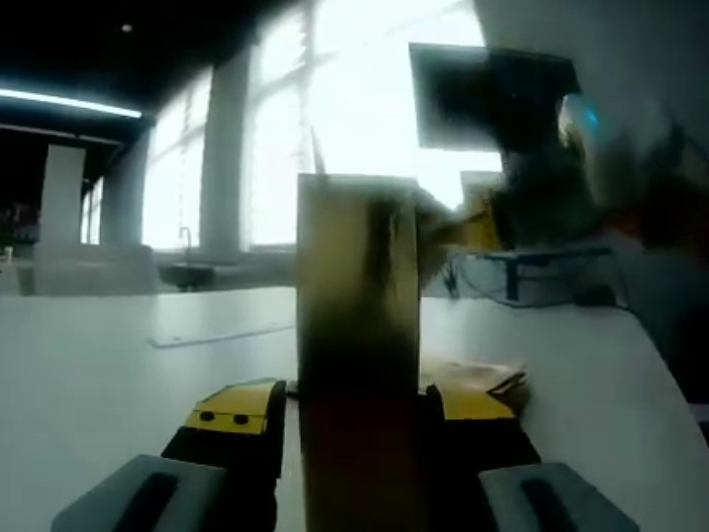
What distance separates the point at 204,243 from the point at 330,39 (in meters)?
1.857

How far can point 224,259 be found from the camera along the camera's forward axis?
2.435 meters

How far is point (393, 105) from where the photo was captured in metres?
1.572

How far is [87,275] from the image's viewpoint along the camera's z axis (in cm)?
85.3

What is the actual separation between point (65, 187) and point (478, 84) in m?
5.465

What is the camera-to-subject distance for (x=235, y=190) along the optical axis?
2388mm

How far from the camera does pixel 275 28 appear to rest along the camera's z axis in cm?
215.8

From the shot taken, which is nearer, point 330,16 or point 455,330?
point 455,330

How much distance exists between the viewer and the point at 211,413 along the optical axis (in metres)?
0.085

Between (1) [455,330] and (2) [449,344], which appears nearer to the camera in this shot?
(2) [449,344]

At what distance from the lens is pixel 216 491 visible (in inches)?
2.22

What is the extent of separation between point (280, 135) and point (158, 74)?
2.298 meters

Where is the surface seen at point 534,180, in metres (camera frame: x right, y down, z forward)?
(0.132, -0.060, 0.218)

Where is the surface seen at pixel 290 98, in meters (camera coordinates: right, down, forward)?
(-0.424, -1.111, 2.045)

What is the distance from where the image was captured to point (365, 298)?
100mm

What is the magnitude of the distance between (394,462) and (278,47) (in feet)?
8.896

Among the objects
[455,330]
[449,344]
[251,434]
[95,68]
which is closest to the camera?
[251,434]

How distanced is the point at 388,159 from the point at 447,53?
0.693 meters

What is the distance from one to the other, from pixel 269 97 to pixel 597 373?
2.475 m

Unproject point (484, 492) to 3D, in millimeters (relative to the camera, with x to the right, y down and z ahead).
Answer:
(28, 49, 57)

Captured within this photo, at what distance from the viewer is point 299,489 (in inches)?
6.31

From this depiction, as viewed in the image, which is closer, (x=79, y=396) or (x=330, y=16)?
(x=79, y=396)

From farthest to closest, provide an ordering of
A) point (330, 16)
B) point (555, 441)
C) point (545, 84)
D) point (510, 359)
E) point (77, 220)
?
point (77, 220) → point (330, 16) → point (545, 84) → point (510, 359) → point (555, 441)
